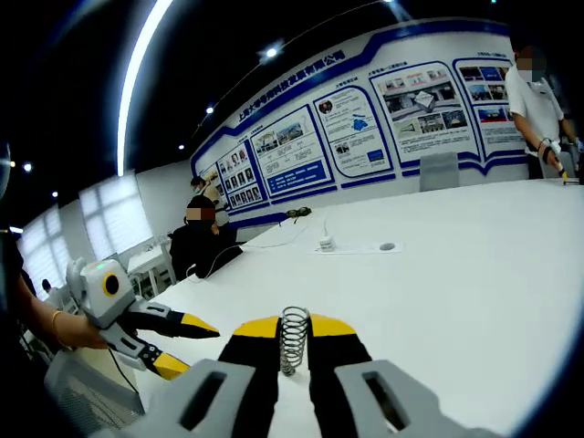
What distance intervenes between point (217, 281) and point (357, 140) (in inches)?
80.26

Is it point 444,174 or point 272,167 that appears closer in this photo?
point 444,174

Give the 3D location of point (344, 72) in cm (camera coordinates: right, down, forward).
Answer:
(56.6, -176.5, 163.9)

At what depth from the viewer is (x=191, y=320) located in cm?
18.6

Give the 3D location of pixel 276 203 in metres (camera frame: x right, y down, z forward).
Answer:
(-0.298, -0.366, 3.095)

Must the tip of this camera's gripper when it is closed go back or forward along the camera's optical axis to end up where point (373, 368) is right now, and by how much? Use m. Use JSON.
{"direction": "back", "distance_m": 0.076}

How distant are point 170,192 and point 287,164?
3.27 m

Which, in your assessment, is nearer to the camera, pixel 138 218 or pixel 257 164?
pixel 257 164

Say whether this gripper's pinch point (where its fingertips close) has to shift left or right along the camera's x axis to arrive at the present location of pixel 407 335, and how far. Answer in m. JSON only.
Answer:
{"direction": "right", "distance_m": 0.144}

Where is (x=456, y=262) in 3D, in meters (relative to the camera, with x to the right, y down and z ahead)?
(0.314, 0.071, 0.270)

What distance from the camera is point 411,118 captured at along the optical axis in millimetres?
1482

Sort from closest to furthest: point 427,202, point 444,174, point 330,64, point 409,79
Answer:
point 427,202 < point 444,174 < point 409,79 < point 330,64

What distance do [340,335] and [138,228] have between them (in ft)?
15.82

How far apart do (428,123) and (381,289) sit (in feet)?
6.53

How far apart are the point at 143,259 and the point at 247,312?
2.20m

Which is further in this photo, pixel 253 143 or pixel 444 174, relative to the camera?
pixel 253 143

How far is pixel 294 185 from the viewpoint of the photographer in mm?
2752

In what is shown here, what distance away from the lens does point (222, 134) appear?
3.20 meters

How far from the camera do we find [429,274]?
0.28 meters

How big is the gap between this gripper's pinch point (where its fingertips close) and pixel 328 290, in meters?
0.26

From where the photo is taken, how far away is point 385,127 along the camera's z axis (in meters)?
1.70

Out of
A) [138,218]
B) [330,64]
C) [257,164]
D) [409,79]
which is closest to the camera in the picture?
[409,79]

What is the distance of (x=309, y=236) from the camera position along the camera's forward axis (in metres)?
0.73

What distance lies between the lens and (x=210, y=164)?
3.77 metres

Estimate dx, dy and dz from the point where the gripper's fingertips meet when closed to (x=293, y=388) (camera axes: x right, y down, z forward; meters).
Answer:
(-0.006, 0.136, 0.046)

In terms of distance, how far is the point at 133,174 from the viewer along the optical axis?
322.4 centimetres

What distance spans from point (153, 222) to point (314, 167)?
3.81 meters
